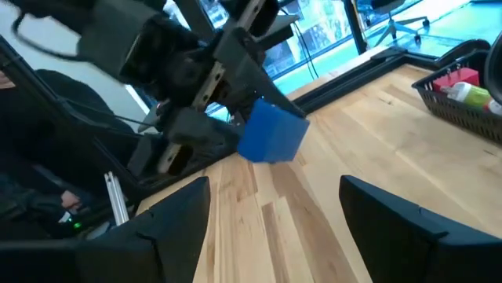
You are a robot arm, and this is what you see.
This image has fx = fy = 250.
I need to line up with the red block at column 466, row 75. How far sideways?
About 28.0 cm right, I think.
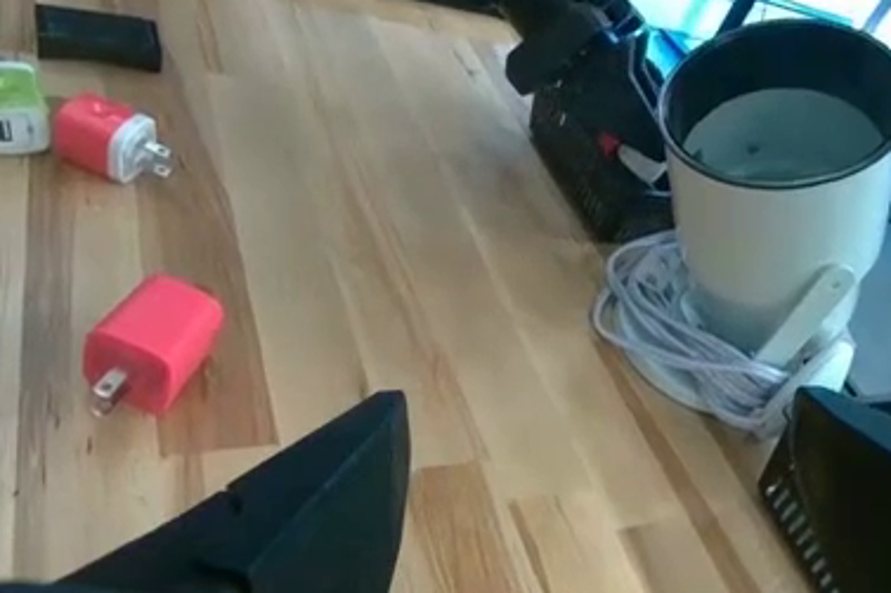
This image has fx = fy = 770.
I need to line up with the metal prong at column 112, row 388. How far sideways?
About 16.4 cm left, I think.
